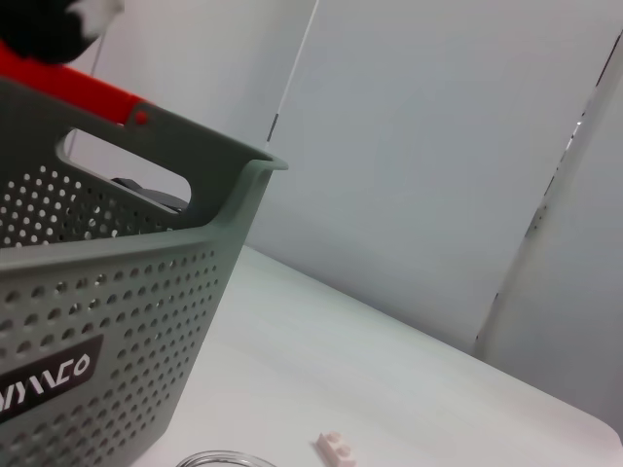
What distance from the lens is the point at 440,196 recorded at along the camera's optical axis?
83.9 cm

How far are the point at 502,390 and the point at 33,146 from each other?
58.1cm

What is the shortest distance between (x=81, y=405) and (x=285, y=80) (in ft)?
2.311

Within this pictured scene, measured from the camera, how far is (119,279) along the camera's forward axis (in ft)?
0.760

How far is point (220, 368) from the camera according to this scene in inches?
19.86

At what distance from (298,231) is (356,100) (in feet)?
0.687

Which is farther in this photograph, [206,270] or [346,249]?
[346,249]

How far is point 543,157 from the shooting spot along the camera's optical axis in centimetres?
80.3

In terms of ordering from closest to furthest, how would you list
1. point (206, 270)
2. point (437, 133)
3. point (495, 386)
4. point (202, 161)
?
point (206, 270) < point (202, 161) < point (495, 386) < point (437, 133)

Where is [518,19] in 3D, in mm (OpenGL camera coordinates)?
(281, 288, -791)

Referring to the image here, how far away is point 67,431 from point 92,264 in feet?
0.265

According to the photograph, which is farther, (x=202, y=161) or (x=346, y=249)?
(x=346, y=249)

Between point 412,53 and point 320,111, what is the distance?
0.490ft

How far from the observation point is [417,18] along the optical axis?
821mm

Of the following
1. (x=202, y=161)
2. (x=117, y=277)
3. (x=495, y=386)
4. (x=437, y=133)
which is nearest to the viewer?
(x=117, y=277)

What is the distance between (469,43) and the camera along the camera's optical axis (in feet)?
2.652

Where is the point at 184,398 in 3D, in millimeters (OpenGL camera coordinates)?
(-89, -119, -439)

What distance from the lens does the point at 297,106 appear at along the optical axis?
0.874 meters

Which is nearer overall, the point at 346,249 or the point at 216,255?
the point at 216,255

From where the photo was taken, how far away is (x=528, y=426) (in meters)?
0.642

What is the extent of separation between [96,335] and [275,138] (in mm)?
681

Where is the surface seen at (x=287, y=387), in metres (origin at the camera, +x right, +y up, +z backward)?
(-0.015, -0.131, -0.515)

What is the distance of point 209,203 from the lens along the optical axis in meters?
0.386
